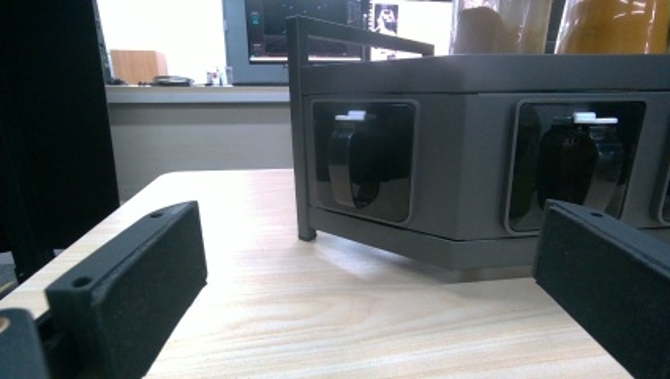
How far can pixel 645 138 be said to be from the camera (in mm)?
192

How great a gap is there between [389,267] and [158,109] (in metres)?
1.536

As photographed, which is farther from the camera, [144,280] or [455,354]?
[455,354]

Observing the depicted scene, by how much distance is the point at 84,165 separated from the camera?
113.8 cm

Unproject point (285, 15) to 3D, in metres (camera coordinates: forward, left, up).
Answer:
(1.773, 0.259, 0.911)

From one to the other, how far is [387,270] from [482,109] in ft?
0.373

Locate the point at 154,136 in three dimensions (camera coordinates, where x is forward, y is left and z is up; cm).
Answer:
(150.5, 79.6, 23.8)

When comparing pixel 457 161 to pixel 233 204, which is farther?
pixel 233 204

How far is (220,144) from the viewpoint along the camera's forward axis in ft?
5.159

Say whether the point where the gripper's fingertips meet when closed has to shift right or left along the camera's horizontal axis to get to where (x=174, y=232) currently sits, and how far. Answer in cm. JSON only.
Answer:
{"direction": "left", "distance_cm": 4.6}

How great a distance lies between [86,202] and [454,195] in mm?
1323

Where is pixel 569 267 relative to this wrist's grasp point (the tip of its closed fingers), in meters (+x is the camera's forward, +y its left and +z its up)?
(-0.028, -0.049, -0.012)

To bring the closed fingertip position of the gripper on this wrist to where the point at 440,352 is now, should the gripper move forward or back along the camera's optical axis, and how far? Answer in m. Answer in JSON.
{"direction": "forward", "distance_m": 0.040}

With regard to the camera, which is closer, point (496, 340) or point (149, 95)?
point (496, 340)

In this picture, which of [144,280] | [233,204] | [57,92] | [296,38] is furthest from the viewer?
[57,92]

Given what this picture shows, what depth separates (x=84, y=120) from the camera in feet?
3.706

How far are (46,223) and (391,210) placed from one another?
53.63 inches

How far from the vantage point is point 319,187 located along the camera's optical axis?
0.795 ft

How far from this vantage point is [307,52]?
230 millimetres

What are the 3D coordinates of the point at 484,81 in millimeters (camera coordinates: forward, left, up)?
(173, -75, 55)

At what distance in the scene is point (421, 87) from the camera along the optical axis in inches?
7.26

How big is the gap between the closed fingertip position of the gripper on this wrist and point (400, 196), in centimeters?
9.7

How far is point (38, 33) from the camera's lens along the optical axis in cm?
104.6

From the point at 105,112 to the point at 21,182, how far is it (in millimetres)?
322

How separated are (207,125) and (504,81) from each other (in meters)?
1.532

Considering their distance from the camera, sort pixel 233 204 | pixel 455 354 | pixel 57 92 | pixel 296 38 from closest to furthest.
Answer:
pixel 455 354 < pixel 296 38 < pixel 233 204 < pixel 57 92

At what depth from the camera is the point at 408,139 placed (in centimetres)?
19.4
